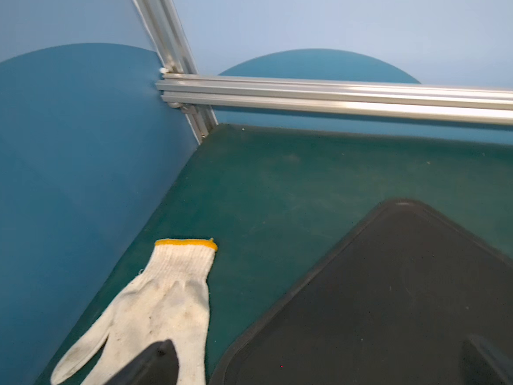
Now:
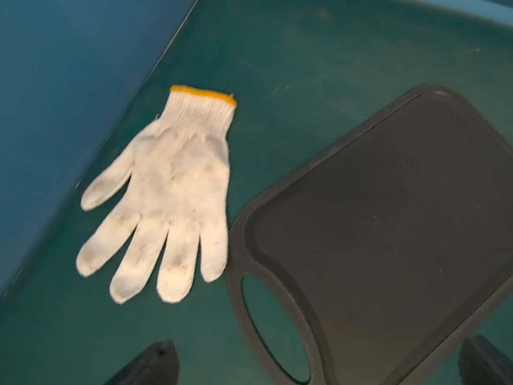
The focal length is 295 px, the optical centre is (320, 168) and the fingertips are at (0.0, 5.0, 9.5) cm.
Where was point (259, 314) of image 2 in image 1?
out of view
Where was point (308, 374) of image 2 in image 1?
out of view
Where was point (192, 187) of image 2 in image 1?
[170, 338]
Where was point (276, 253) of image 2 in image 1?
out of view
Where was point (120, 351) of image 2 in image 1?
out of view
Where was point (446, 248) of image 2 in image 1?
[446, 364]
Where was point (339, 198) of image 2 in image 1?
[324, 325]
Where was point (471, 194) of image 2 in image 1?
[457, 297]
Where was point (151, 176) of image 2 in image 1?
[128, 333]
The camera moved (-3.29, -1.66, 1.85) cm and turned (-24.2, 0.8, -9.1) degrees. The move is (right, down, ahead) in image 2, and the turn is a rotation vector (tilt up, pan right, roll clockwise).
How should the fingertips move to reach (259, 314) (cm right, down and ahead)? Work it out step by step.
Same point in image 1: out of view, so can't triangulate
Depth by eye ≈ 25.6 cm
Right of the camera ≈ -5.3 cm
Down from the camera ≈ 11.8 cm
Offset = (right, down, depth) - fingertips = (-5.3, 11.8, 25.6) - (0.0, 5.0, 9.5) = (-5.3, 6.8, 16.1) cm
Between the fingers? no
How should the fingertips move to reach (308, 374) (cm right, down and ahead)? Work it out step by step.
Same point in image 1: out of view, so can't triangulate
Depth by eye ≈ 24.3 cm
Right of the camera ≈ -1.0 cm
Down from the camera ≈ 15.8 cm
Offset = (right, down, depth) - fingertips = (-1.0, 15.8, 24.3) - (0.0, 5.0, 9.5) = (-1.0, 10.8, 14.8) cm
Between the fingers? no
